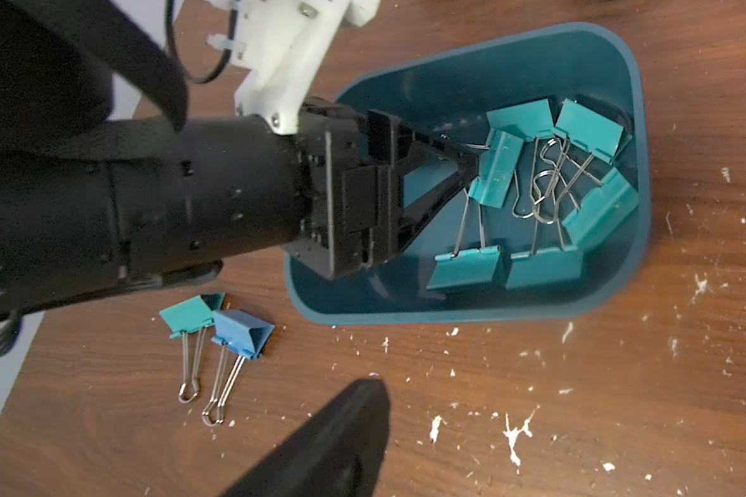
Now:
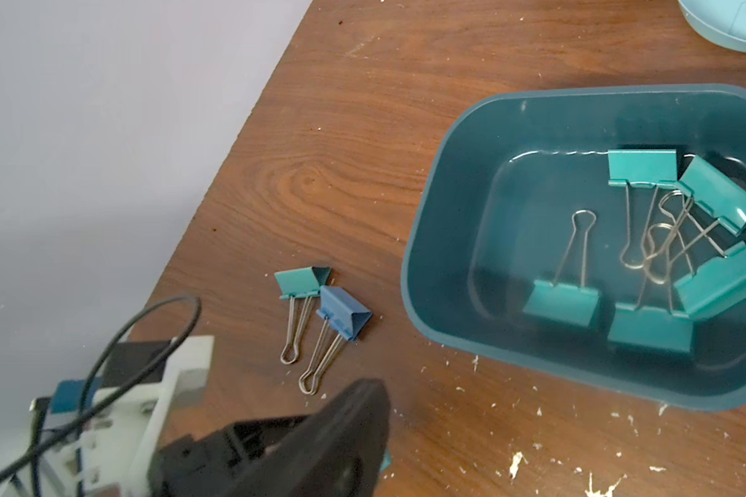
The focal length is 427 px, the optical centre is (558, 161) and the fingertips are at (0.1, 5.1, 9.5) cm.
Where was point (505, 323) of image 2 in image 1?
[412, 300]
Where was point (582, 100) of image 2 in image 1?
[449, 64]
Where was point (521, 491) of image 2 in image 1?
[443, 452]
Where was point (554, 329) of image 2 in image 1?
[459, 290]
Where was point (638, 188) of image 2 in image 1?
[520, 144]
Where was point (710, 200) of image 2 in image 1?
[583, 137]
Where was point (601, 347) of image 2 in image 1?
[503, 292]
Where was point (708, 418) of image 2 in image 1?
[605, 332]
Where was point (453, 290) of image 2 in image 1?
[357, 281]
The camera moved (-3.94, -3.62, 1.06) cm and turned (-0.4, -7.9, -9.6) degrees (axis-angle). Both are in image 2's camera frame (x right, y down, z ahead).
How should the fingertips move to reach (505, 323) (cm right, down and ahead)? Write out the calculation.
Match in image 1: (412, 300)
Lens distortion: small
Without the rotation = (412, 300) rotated by (0.4, 7.9, 9.6) degrees = (455, 271)
Disparity in y = 271 - 323 = -52 px
Pixels from centre = 271 - 161 = 110 px
Depth = (focal length * move down - pixels from centre * move ahead) / disparity = (427 * (-3.62) - 110 * 1.06) / (-52) = (-1545.74 - 116.6) / (-52) = -1662.34 / (-52) = 32.0 cm
Right of the camera ≈ -4.0 cm
Down from the camera ≈ 11.4 cm
From the fingertips = (right, down, depth) - fingertips = (-4.0, 11.4, 32.0) - (0.1, 5.1, 9.5) = (-4.1, 6.3, 22.5) cm
If I closed now, would that point be between the fingertips? no
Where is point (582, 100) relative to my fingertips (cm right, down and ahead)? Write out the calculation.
Match in image 1: (449, 64)
Lens distortion: small
Without the rotation = (449, 64) rotated by (0.4, 7.9, 9.6) degrees = (527, 51)
Disparity in x = 527 - 582 = -55 px
Pixels from centre = 527 - 558 = -31 px
Depth = (focal length * move right - pixels from centre * move ahead) / disparity = (427 * (-3.94) - (-31) * 1.06) / (-55) = (-1682.38 - (-32.86)) / (-55) = -1649.52 / (-55) = 30.0 cm
Right of the camera ≈ 1.7 cm
Down from the camera ≈ -4.0 cm
From the fingertips = (right, down, depth) - fingertips = (1.7, -4.0, 30.0) - (0.1, 5.1, 9.5) = (1.6, -9.1, 20.5) cm
If I closed now, would that point be between the fingertips? no
